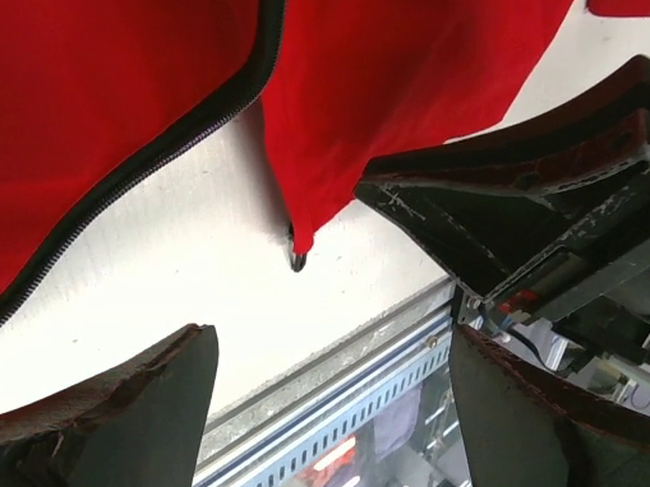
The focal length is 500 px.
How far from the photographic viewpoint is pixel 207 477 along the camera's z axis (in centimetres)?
31.0

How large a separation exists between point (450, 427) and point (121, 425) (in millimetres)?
596

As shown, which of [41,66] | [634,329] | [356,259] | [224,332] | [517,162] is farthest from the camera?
[634,329]

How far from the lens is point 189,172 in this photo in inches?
8.30

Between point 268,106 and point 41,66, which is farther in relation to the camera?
point 268,106

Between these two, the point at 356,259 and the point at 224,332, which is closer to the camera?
the point at 224,332

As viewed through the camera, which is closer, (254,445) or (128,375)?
(128,375)

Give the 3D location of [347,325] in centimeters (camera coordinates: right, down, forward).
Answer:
(1.6, 5.8, 34.8)

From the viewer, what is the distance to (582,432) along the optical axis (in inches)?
2.69

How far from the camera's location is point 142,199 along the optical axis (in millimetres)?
201

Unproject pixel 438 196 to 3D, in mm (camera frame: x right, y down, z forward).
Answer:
(49, -20, 215)

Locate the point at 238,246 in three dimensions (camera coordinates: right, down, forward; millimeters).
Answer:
(-43, 2, 247)

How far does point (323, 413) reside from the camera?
378mm

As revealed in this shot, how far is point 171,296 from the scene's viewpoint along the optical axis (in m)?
0.231

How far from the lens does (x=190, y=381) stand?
12.1cm

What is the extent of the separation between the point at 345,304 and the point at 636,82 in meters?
0.207

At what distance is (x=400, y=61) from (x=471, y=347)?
6.36 inches

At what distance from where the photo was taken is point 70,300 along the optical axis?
0.197 meters

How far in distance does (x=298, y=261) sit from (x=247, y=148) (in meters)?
0.076

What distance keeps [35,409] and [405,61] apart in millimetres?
212

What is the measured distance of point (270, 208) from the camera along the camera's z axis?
0.251 metres

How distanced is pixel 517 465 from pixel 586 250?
122 mm

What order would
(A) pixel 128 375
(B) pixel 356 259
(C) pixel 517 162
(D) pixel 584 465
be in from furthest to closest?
(B) pixel 356 259 > (C) pixel 517 162 > (A) pixel 128 375 > (D) pixel 584 465
